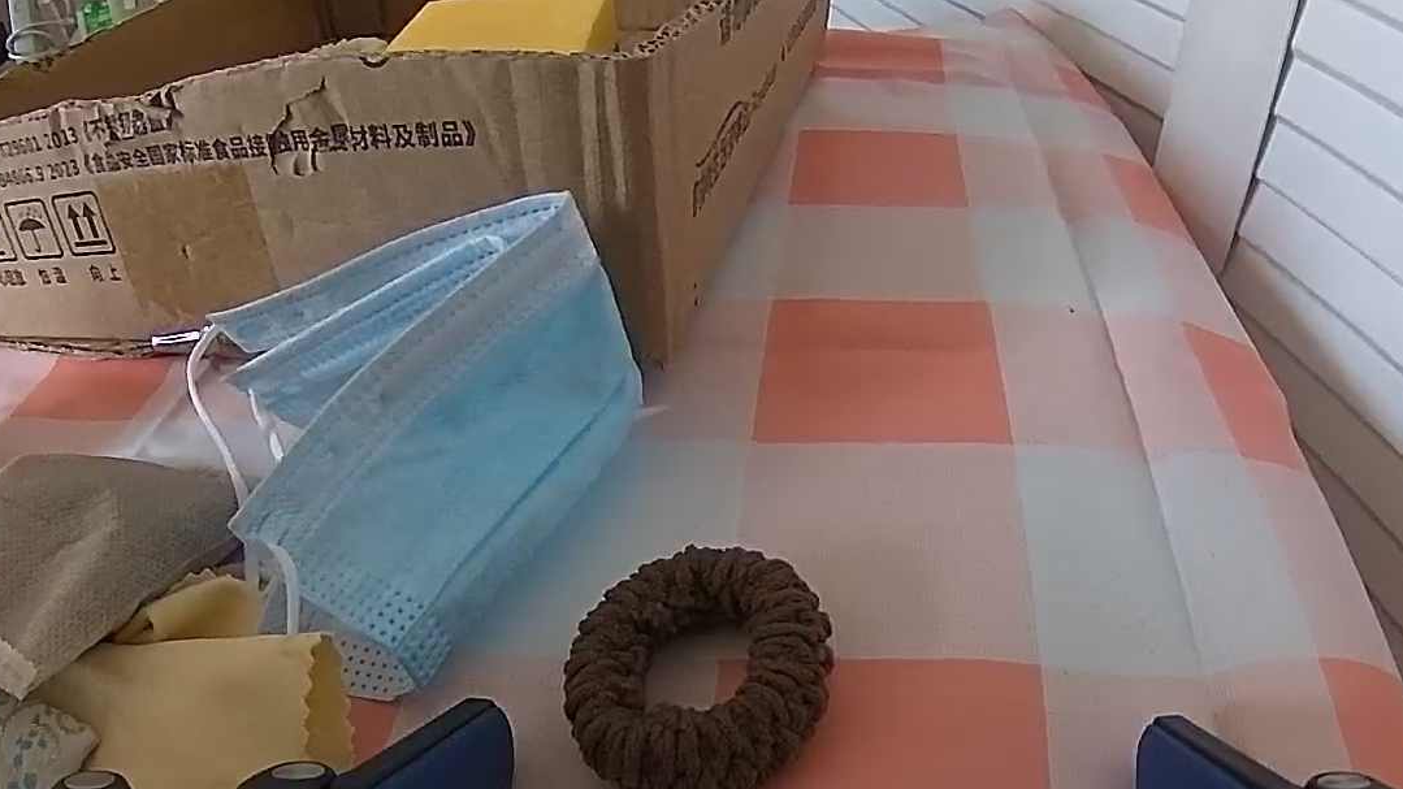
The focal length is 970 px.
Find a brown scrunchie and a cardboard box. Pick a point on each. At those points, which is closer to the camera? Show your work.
Brown scrunchie: pixel (662, 750), depth: about 13.8 cm
Cardboard box: pixel (221, 146), depth: about 17.8 cm
Depths: 13.8 < 17.8
Answer: brown scrunchie
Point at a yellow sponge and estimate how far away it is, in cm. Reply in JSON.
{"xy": [568, 17], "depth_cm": 27.3}
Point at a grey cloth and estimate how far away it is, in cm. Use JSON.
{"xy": [18, 580], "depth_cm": 12.6}
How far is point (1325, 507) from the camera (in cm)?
20.3
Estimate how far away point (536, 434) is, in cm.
17.7
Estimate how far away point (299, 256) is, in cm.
19.7
